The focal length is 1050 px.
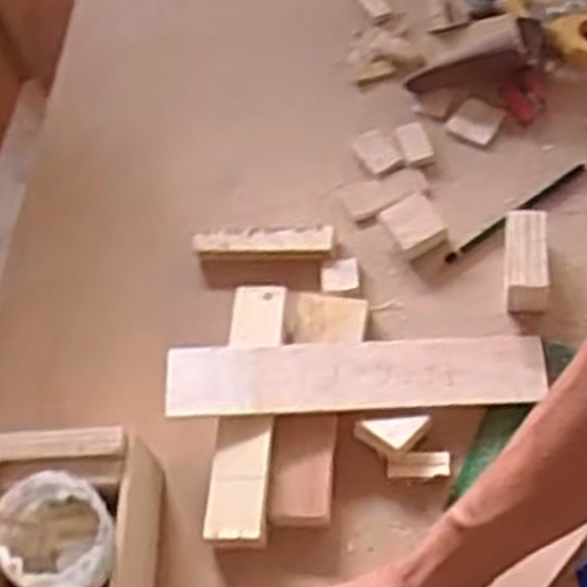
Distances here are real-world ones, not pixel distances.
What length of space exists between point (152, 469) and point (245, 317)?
0.424 feet

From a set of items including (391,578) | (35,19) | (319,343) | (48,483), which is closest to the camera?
(391,578)

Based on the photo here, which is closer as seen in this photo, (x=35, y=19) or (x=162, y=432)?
(x=162, y=432)

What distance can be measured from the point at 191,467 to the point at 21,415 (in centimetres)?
12.7

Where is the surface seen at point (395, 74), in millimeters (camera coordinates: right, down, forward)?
(87, -186, 880)

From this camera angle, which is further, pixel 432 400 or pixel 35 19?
pixel 35 19

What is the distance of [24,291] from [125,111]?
0.632ft

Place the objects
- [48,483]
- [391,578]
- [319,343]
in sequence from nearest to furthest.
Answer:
[391,578], [48,483], [319,343]

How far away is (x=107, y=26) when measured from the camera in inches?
37.95

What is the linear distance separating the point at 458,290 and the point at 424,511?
0.169m

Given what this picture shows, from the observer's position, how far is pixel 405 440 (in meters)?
0.704

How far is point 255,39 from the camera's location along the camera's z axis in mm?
955

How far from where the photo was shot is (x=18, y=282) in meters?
0.835

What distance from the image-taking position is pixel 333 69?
0.908 m

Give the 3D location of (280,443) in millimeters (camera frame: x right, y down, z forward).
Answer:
(-8, 101, 709)

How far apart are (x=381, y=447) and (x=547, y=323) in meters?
0.156

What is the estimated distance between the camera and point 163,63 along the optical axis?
0.952 m

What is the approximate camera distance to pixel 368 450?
0.710 metres

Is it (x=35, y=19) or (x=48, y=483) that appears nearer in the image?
(x=48, y=483)

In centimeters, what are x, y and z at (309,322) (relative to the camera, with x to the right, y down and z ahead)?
(1.2, 2.1, 76.1)

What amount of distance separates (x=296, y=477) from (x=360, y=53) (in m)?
0.393

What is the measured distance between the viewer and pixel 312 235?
2.625ft

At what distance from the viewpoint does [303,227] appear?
805mm
